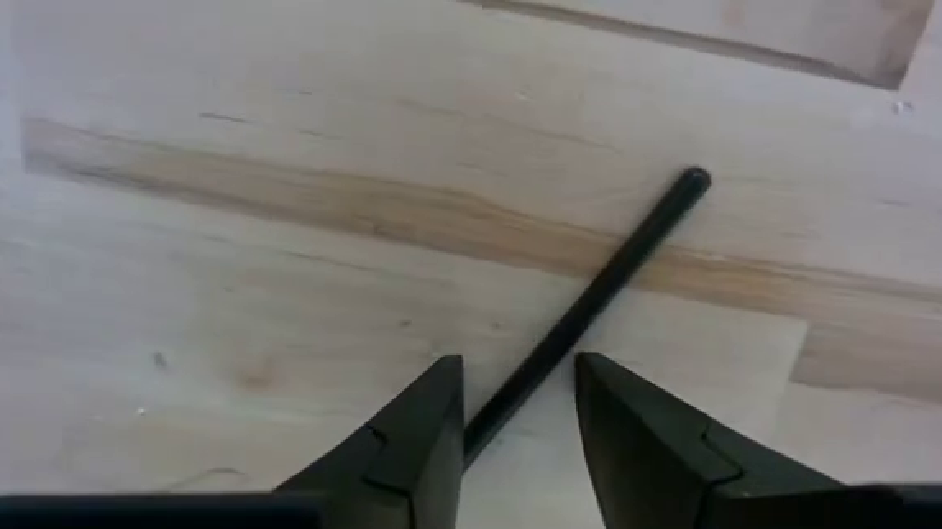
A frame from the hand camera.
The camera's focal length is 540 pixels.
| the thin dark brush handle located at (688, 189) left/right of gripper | Right. |
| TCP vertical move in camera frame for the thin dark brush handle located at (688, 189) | Up. |
